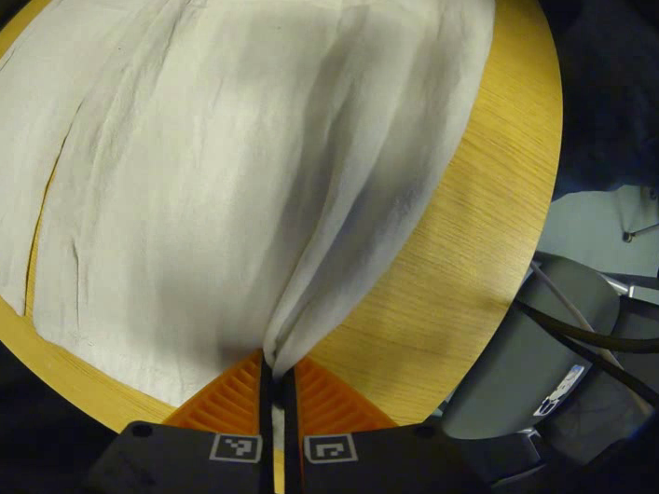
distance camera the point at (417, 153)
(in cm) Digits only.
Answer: 13.1
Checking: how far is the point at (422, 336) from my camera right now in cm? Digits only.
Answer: 14.9
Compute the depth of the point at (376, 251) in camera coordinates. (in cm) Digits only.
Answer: 13.7
